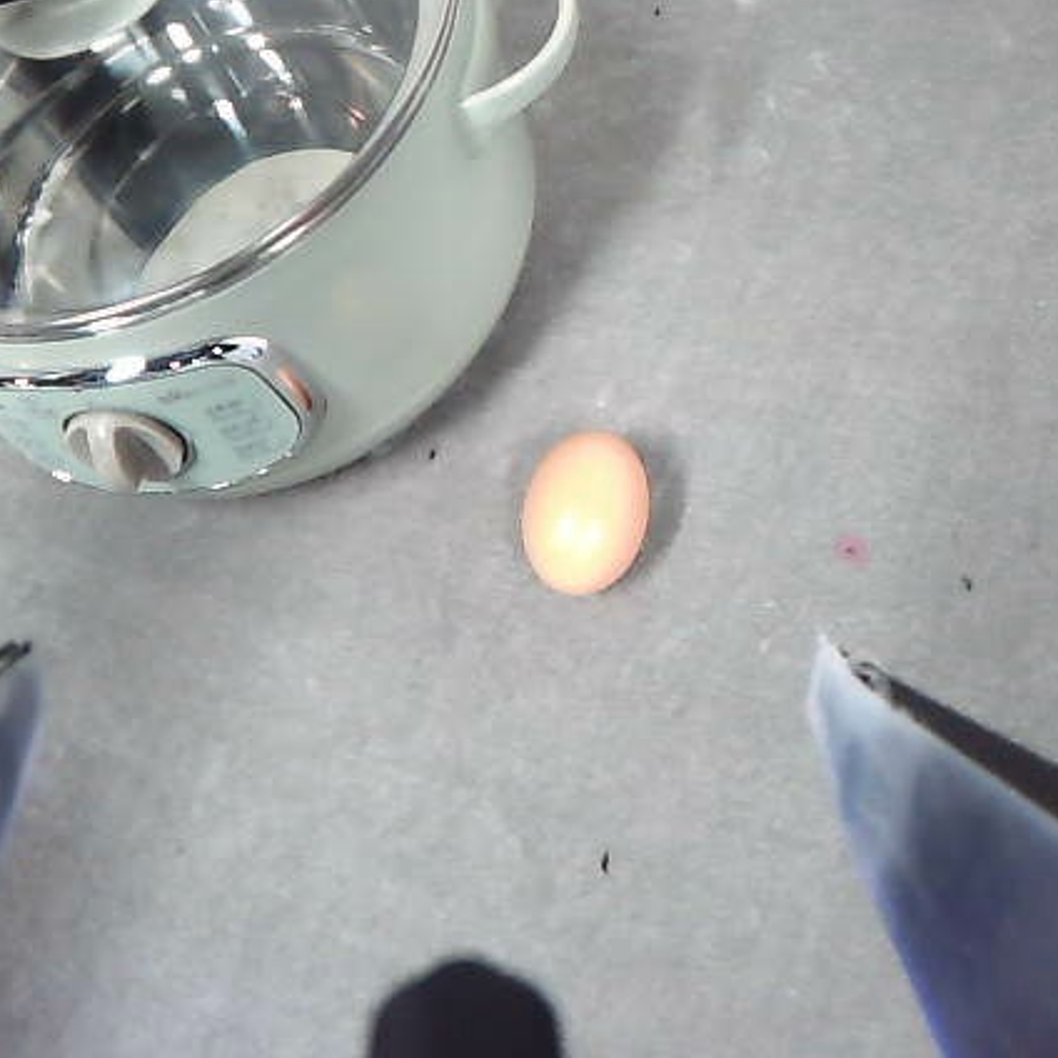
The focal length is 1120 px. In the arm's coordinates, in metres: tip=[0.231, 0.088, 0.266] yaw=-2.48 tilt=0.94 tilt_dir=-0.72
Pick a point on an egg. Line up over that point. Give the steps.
Egg: at (585, 515)
Where the gripper would land: (642, 958)
Error right in the picture ~ -0.005 m
Error up in the picture ~ 0.130 m
Picture right, in the arm's axes = (cos(yaw), sin(yaw)) = (cos(-2.48), sin(-2.48)) = (-0.789, -0.614)
Picture up, in the arm's axes = (-sin(yaw), cos(yaw)) = (0.614, -0.789)
Move = error right * picture right + error up * picture up = -0.005 * (-0.789, -0.614) + 0.130 * (0.614, -0.789) = (0.084, -0.100) m
New position = tip + move = (0.231, 0.088) + (0.084, -0.100) = (0.315, -0.012) m
Distance to move = sqrt(0.084**2 + (-0.100)**2) = 0.131 m
Already lined up (within 0.02 m)? 0.131 >= 0.02, so no
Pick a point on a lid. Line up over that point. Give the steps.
Lid: at (58, 165)
Where the gripper would land: (642, 958)
Error right in the picture ~ -0.209 m
Error up in the picture ~ 0.293 m
Picture right, in the arm's axes = (cos(yaw), sin(yaw)) = (cos(-2.48), sin(-2.48)) = (-0.789, -0.614)
Picture up, in the arm's axes = (-sin(yaw), cos(yaw)) = (0.614, -0.789)
Move = error right * picture right + error up * picture up = -0.209 * (-0.789, -0.614) + 0.293 * (0.614, -0.789) = (0.345, -0.103) m
New position = tip + move = (0.231, 0.088) + (0.345, -0.103) = (0.576, -0.015) m
Distance to move = sqrt(0.345**2 + (-0.103)**2) = 0.360 m
Already lined up (within 0.02 m)? 0.360 >= 0.02, so no
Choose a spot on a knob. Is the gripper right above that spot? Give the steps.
Knob: at (135, 452)
Where the gripper would land: (642, 958)
Error right in the picture ~ -0.146 m
Error up in the picture ~ 0.144 m
Picture right, in the arm's axes = (cos(yaw), sin(yaw)) = (cos(-2.48), sin(-2.48)) = (-0.789, -0.614)
Picture up, in the arm's axes = (-sin(yaw), cos(yaw)) = (0.614, -0.789)
Move = error right * picture right + error up * picture up = -0.146 * (-0.789, -0.614) + 0.144 * (0.614, -0.789) = (0.204, -0.024) m
New position = tip + move = (0.231, 0.088) + (0.204, -0.024) = (0.435, 0.064) m
Distance to move = sqrt(0.204**2 + (-0.024)**2) = 0.205 m
Lined up (within 0.02 m)? 0.205 >= 0.02, so no
